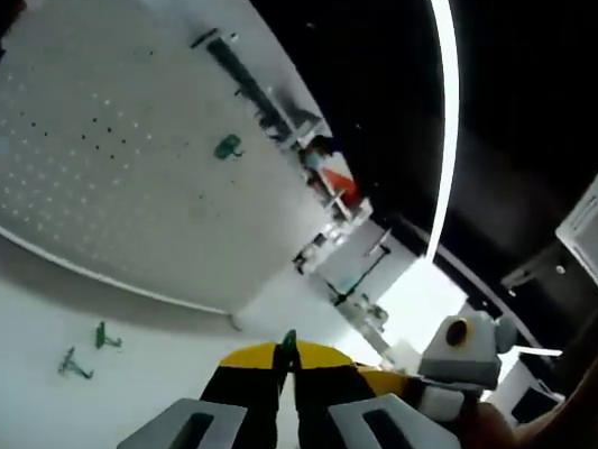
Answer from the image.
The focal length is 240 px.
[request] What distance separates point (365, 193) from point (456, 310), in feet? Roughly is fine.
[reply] The distance is about 12 ft.
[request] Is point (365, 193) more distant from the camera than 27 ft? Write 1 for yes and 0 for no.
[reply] 0
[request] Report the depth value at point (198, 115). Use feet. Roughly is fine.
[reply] Somewhere near 1 ft.
